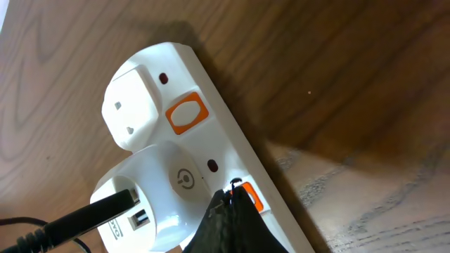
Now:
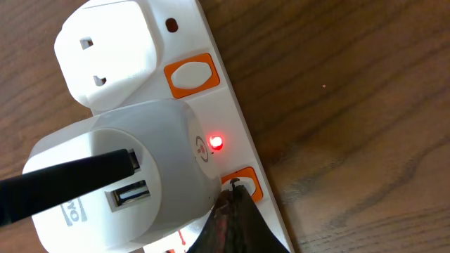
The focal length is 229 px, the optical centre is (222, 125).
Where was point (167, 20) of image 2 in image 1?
[160, 75]
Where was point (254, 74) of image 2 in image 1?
[245, 95]
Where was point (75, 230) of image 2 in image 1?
[120, 243]
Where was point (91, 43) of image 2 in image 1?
[120, 105]
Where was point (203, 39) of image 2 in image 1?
[188, 82]
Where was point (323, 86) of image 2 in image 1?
[309, 92]
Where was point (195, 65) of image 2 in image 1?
[186, 105]
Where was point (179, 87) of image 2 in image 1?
[178, 125]
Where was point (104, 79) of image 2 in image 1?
[132, 128]
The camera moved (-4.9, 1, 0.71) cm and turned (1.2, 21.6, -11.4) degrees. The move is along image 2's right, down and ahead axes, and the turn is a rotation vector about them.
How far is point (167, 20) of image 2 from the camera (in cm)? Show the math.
Same point in image 1: (160, 75)
Lens distortion: small
Corrected for the turn = (160, 75) rotated by (-1.2, -21.6, 11.4) degrees = (67, 48)
Shift in x = 67 - 167 = -100 px
Pixels from centre = 67 - 222 = -155 px
Depth = (focal length × move right - pixels from centre × move ahead) / shift = (229 × (-4.9) - (-155) × 0.71) / (-100) = (-1122.1 - (-110.05)) / (-100) = -1012.05 / (-100) = 10.1 cm
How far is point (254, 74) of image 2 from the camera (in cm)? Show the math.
Same point in image 1: (245, 95)
Lens distortion: small
Corrected for the turn = (245, 95) rotated by (-1.2, -21.6, 11.4) degrees = (163, 96)
Shift in x = 163 - 254 = -91 px
Pixels from centre = 163 - 222 = -59 px
Depth = (focal length × move right - pixels from centre × move ahead) / shift = (229 × (-4.9) - (-59) × 0.71) / (-91) = (-1122.1 - (-41.89)) / (-91) = -1080.21 / (-91) = 11.9 cm
